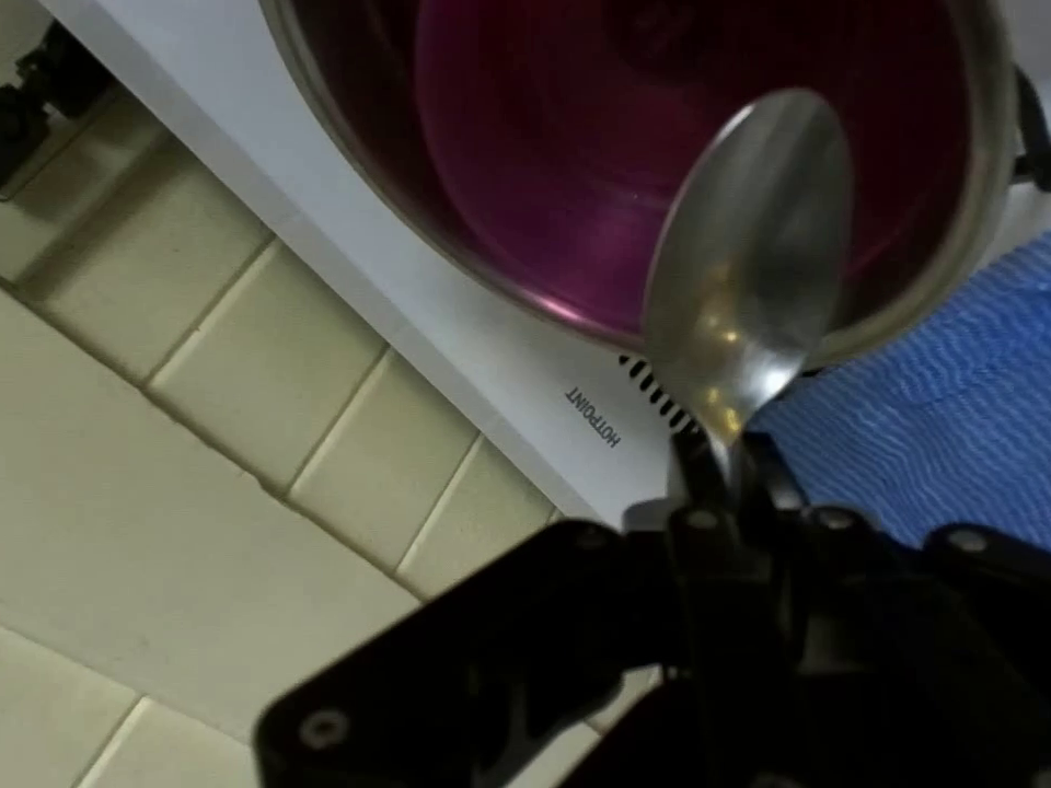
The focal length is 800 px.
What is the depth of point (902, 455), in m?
0.386
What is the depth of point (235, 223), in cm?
36.8
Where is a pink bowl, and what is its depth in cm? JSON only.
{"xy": [578, 91], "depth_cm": 20.9}
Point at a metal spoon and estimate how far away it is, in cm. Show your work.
Position in the image: (753, 242)
Endpoints: (692, 414), (818, 95)
Size in pixels = sqrt((818 - 692)^2 + (414 - 95)^2) = 343 px
True size: about 6.3 cm
Distance = focal length * true size / size in pixels = 800 * 6.3 / 343 = 14.7 cm
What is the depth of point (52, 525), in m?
0.323
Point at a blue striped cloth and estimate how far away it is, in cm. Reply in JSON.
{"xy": [1050, 419], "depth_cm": 32.9}
